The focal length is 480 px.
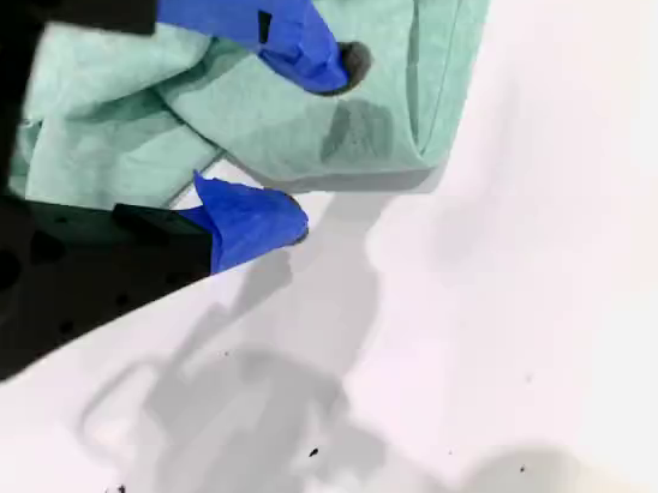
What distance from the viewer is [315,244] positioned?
0.151 meters

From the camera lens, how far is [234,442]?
0.158 metres

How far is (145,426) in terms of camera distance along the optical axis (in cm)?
18.1

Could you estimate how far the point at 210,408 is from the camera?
6.51 inches

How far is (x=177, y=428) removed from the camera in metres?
0.173

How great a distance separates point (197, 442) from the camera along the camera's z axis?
16.6 cm

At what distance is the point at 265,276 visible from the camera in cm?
16.0
